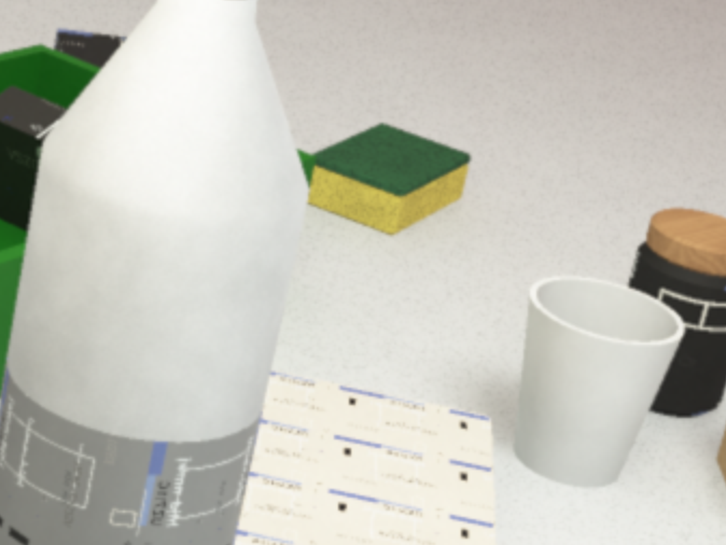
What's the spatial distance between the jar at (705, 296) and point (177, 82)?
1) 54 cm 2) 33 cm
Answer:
1
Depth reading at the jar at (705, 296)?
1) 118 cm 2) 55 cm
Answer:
1
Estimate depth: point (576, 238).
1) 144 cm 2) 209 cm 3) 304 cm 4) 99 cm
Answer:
1
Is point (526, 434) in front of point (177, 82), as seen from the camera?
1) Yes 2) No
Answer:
2
